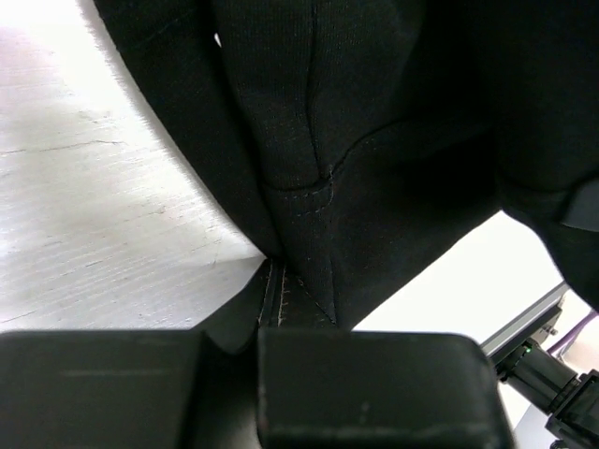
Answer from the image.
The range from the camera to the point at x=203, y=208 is 11.9 cm.
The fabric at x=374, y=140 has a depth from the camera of 14.1 cm.
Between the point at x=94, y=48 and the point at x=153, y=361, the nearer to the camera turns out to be the point at x=153, y=361.
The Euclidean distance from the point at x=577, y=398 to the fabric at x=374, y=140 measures 44.2 cm.
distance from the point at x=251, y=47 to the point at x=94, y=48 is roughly 3.8 cm
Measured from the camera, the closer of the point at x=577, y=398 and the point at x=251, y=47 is the point at x=251, y=47.
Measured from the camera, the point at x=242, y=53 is 9.8 cm away.
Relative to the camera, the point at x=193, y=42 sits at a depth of 9.2 cm.
